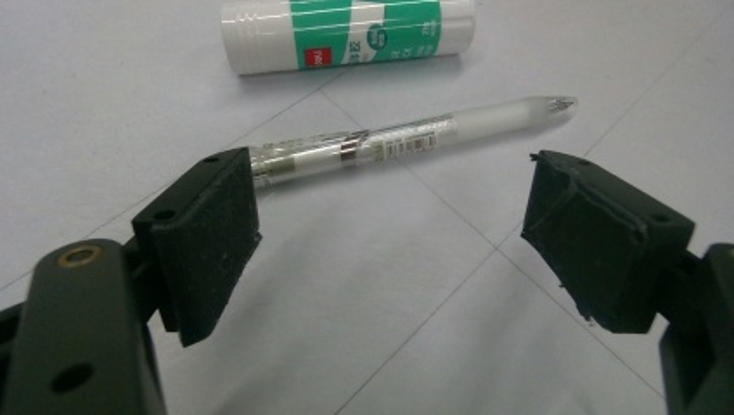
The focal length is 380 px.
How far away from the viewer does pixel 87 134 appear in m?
0.14

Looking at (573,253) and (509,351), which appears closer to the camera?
(573,253)

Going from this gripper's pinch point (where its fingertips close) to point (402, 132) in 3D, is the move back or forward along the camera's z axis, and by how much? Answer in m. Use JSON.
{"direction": "forward", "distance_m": 0.026}

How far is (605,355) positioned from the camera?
111mm

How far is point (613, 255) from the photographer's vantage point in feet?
0.24

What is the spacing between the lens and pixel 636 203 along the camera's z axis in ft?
0.24

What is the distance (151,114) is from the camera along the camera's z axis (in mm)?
143

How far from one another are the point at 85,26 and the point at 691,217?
254 mm

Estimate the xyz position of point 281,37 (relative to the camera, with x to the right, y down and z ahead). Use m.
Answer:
(-0.032, -0.063, 0.138)

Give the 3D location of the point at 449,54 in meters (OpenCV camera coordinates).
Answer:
(0.036, -0.067, 0.164)

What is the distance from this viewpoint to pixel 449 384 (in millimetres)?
106

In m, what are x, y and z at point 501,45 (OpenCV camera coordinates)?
(0.060, -0.073, 0.167)

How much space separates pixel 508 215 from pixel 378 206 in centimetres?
4.5

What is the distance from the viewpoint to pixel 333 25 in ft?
0.46

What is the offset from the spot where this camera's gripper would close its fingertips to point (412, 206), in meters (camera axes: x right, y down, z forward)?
(0.011, 0.004, 0.023)

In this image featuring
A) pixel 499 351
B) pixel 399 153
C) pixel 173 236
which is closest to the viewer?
pixel 173 236

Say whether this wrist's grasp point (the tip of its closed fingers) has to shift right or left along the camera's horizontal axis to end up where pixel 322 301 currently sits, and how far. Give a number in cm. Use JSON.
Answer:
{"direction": "left", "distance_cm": 1.8}

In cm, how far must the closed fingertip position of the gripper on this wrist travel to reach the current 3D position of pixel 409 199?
2.6

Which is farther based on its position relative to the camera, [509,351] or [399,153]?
[399,153]

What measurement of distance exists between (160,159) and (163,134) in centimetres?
1.2

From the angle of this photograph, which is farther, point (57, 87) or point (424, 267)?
point (57, 87)

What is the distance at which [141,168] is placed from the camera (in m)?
0.13

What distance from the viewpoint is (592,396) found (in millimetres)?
106

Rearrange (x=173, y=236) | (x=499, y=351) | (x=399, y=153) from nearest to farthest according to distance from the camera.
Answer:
(x=173, y=236)
(x=499, y=351)
(x=399, y=153)

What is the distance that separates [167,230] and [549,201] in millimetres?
83

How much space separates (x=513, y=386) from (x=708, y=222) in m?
0.10

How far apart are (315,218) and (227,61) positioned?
0.08m
